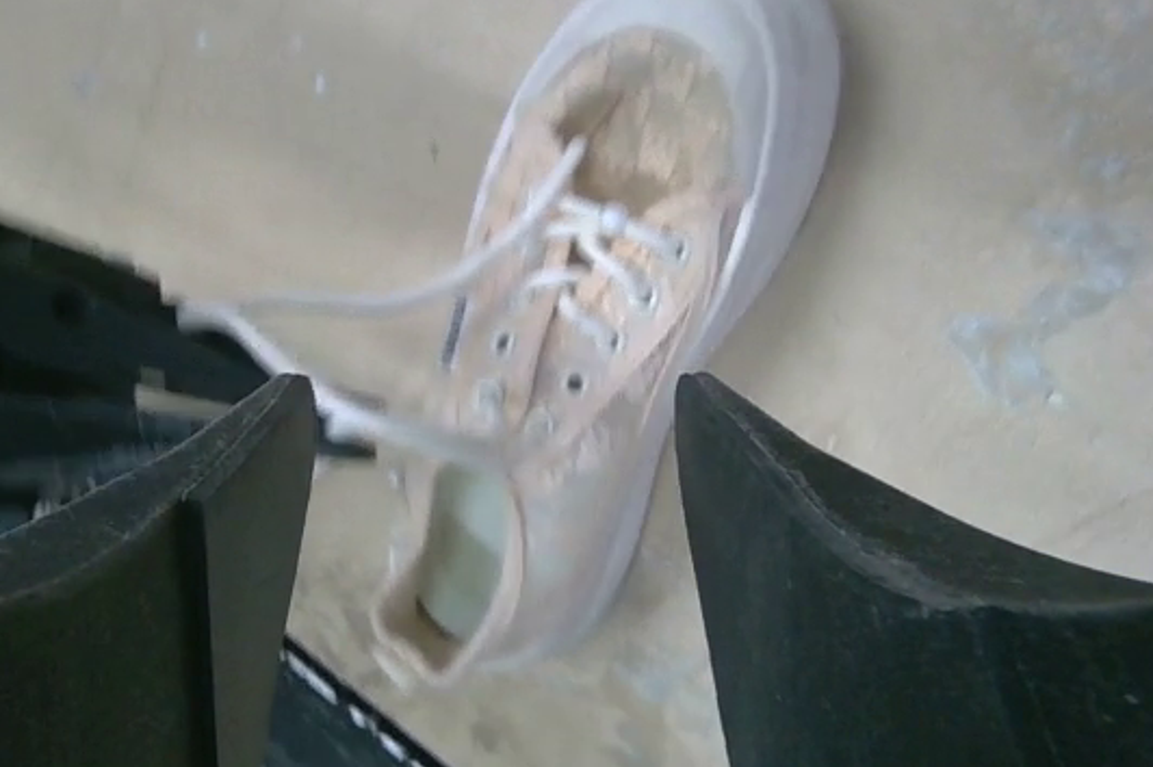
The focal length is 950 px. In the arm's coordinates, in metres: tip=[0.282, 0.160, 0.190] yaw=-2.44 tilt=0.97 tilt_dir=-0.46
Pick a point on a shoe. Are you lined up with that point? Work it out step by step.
Shoe: pixel (655, 167)
Going straight down, the gripper lands at: (771, 322)
Offset right in the image ≈ -0.026 m
Offset up in the image ≈ 0.048 m
Image right, in the arm's axes = (cos(yaw), sin(yaw)) = (cos(-2.44), sin(-2.44)) = (-0.764, -0.645)
Image up, in the arm's axes = (-sin(yaw), cos(yaw)) = (0.645, -0.764)
Move = offset right · image right + offset up · image up = -0.026 · (-0.764, -0.645) + 0.048 · (0.645, -0.764) = (0.051, -0.020) m
New position = tip + move = (0.282, 0.160) + (0.051, -0.020) = (0.333, 0.140) m
Distance to move = √(0.051² + (-0.020)²) = 0.055 m
Lined up (within 0.02 m)? 0.055 ≥ 0.02, so no
